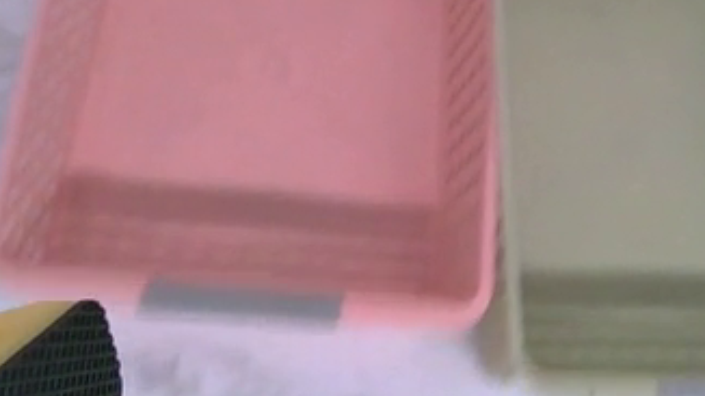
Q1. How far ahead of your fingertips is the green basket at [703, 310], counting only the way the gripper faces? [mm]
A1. Around 282 mm to go.

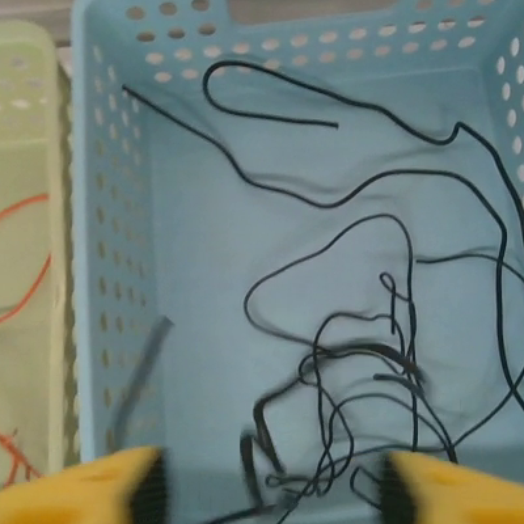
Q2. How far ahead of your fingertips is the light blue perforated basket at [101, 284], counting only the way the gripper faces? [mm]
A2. Around 117 mm to go.

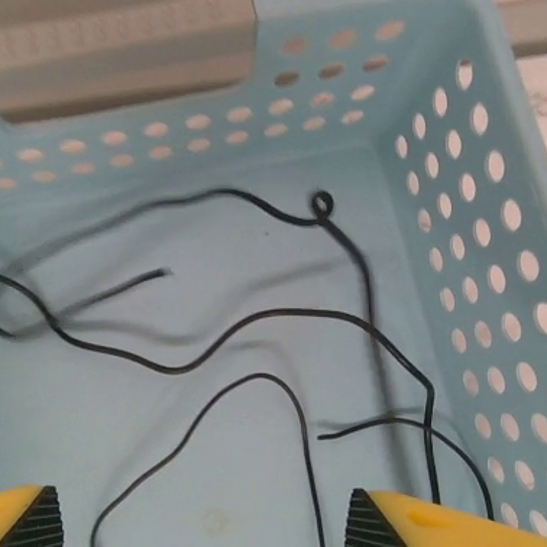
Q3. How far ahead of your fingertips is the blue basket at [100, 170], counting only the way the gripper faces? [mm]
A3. Around 145 mm to go.

